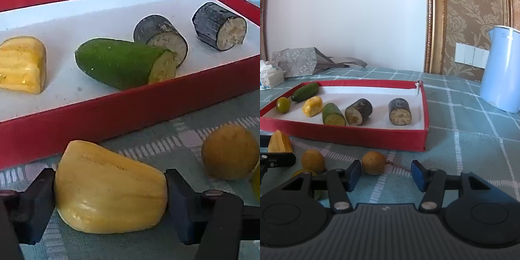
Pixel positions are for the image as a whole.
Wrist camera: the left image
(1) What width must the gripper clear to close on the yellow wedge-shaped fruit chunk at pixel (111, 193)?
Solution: Approximately 47 millimetres.
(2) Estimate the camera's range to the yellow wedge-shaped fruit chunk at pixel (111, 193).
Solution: Approximately 132 millimetres.
